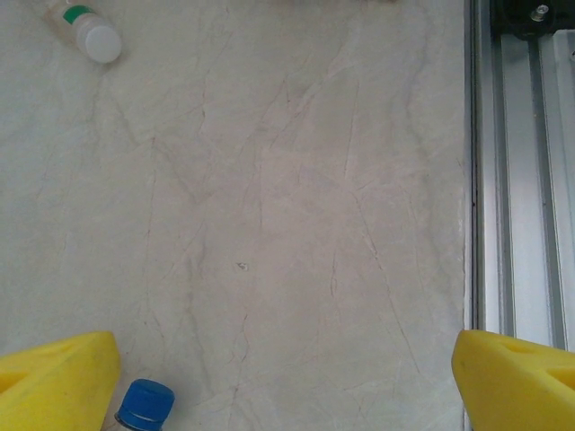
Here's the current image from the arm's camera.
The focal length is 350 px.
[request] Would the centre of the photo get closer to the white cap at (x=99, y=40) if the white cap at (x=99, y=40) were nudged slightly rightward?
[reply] Yes.
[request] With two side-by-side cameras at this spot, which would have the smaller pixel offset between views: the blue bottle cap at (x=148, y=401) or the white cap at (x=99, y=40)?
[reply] The white cap.
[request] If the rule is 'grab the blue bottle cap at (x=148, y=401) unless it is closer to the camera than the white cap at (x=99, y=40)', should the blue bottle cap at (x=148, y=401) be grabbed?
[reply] No.
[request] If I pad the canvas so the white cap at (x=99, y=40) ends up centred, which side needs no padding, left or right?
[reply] Right.
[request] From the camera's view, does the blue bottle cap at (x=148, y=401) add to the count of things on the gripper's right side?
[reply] No.
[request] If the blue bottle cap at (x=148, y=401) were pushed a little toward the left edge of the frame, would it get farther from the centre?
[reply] Yes.
